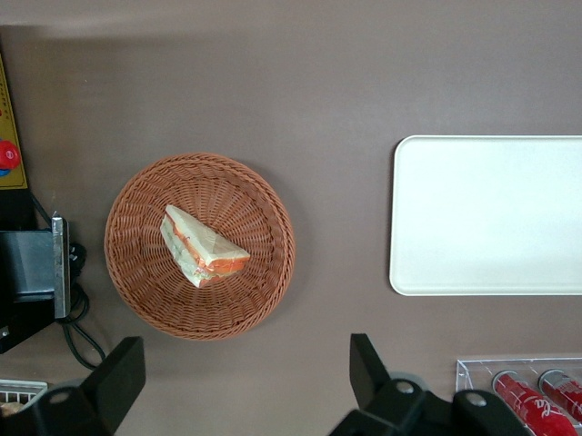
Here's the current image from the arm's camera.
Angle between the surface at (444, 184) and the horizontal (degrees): 0
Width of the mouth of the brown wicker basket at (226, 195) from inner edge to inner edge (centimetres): 27.5
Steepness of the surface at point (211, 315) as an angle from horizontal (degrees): 50
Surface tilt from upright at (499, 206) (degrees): 90
